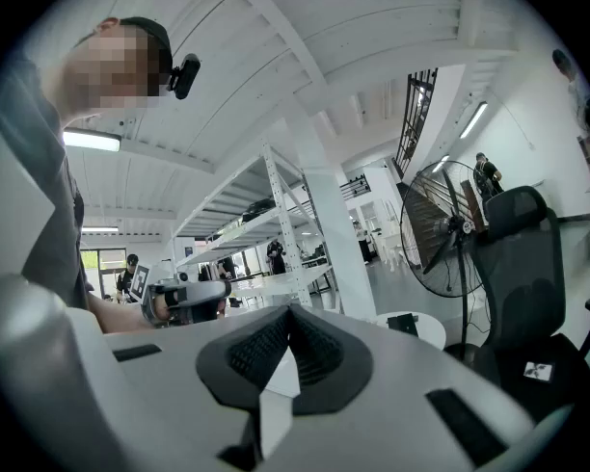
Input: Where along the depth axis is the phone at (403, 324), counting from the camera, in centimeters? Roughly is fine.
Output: 50 cm
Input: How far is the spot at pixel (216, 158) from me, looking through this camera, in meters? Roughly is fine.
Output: 1.89 m
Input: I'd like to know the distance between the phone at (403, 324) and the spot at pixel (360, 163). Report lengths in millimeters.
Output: 6764 mm
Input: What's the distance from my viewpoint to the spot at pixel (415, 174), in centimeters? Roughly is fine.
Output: 356 cm
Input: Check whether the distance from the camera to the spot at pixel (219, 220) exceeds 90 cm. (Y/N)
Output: Y
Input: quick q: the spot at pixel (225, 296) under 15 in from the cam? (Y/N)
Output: Y
